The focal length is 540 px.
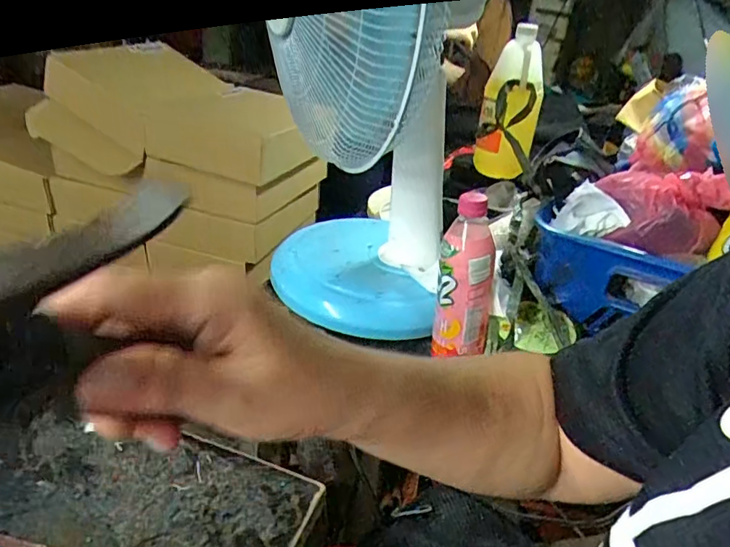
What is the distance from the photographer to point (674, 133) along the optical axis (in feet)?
2.571

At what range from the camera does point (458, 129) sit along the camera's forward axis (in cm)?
136.3

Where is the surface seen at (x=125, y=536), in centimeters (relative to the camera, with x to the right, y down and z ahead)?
(-14.7, 16.1, 33.3)

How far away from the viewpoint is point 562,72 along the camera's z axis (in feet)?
5.671

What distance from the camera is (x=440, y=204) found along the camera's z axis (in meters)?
0.774

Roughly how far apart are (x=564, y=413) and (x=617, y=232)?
0.388m

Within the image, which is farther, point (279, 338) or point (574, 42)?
point (574, 42)

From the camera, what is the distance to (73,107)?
92.5cm

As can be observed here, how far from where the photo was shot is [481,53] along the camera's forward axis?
4.072ft

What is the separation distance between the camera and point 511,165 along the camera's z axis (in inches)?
35.49

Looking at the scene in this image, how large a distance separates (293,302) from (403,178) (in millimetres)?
214

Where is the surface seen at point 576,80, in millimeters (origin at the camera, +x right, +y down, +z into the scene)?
(696, -636, 1785)

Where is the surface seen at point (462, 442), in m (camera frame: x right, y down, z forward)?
(0.053, 0.092, 0.293)

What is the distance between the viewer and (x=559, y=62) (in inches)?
67.33

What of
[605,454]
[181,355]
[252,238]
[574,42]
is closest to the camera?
[181,355]

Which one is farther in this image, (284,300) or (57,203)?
(57,203)

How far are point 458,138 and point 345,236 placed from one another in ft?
2.238

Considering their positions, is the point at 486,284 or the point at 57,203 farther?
the point at 57,203

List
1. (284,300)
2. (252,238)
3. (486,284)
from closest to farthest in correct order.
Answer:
1. (486,284)
2. (284,300)
3. (252,238)

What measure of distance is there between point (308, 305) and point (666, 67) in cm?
142.2

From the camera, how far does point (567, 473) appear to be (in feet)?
1.120

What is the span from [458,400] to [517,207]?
0.502 meters

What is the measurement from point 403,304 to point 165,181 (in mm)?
460
